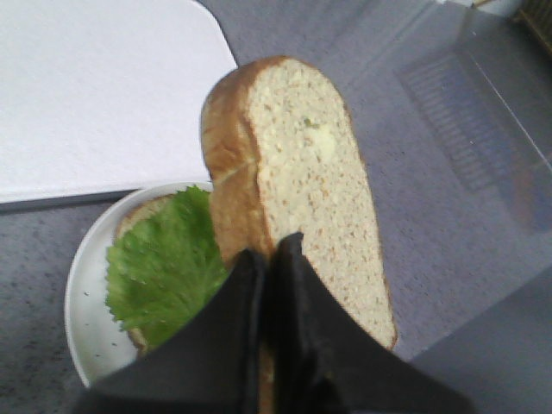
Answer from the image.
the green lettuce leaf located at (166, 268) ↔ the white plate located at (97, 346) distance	0.06 meters
